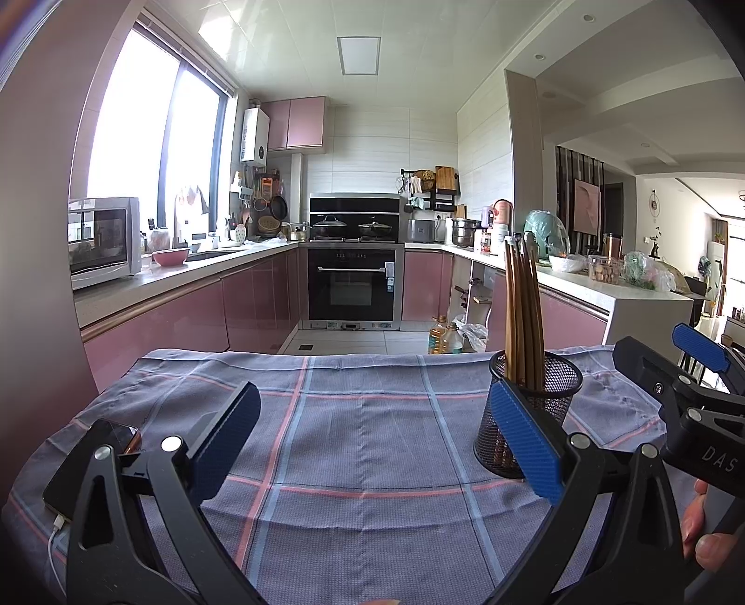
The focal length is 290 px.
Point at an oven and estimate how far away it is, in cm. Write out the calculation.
Pixel: (355, 282)
Opposite edges: (307, 284), (402, 287)
Size in pixels = √((402 − 307)² + (287 − 284)²) = 95 px
Actual size ≈ 83.2 cm
Depth = focal length × actual size / size in pixels = 290 × 83.2 / 95 = 254.0 cm
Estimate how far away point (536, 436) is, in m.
0.07
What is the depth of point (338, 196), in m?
2.70
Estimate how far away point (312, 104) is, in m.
2.31
